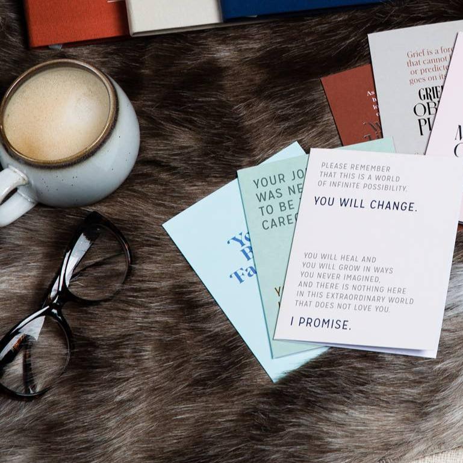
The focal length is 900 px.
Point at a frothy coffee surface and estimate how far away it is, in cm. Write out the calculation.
Location: (56, 114)
Edge pixels: (8, 139), (105, 88)
Size in the image = sqrt((105 - 8)^2 + (139 - 88)^2) = 110 px
Physical size: about 7.9 cm
Distance = focal length * physical size / size in the image = 900 * 7.9 / 110 = 64.6 cm
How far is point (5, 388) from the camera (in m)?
0.688
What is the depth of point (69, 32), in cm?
73.0
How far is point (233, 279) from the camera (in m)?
0.704
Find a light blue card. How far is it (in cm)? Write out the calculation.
Location: (233, 267)
Edge pixels: (210, 194), (273, 380)
Size in the image = sqrt((273 - 210)^2 + (380 - 194)^2) = 196 px
Physical size: about 15.5 cm
Distance = focal length * physical size / size in the image = 900 * 15.5 / 196 = 71.2 cm
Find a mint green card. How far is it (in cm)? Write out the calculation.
Location: (279, 228)
Edge pixels: (272, 354), (292, 158)
Size in the image = sqrt((292 - 272)^2 + (354 - 158)^2) = 197 px
Physical size: about 15.7 cm
Distance = focal length * physical size / size in the image = 900 * 15.7 / 197 = 71.7 cm
